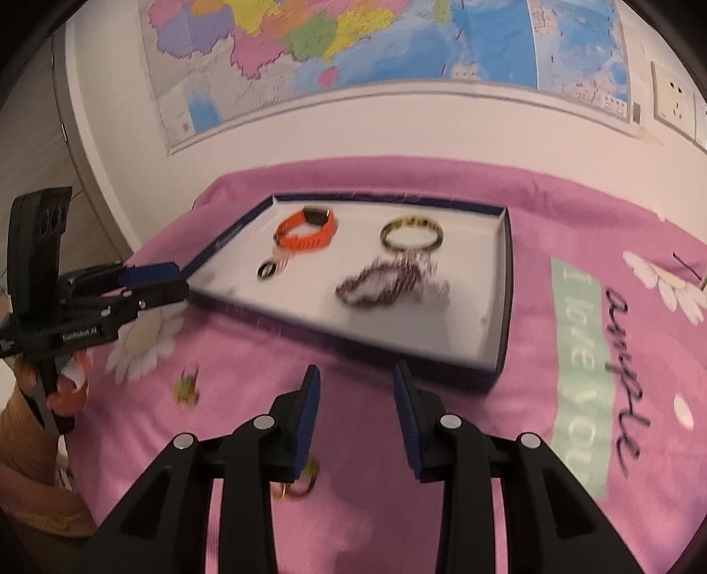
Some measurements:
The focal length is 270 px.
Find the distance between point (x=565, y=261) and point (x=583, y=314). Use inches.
approx. 2.5 inches
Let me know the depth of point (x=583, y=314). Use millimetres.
approx. 157 millimetres
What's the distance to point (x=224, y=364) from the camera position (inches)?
approx. 7.5 inches
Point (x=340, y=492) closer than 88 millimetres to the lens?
no
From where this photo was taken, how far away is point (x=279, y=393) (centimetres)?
approx. 16.7 centimetres
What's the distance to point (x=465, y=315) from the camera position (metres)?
approx. 0.185 metres
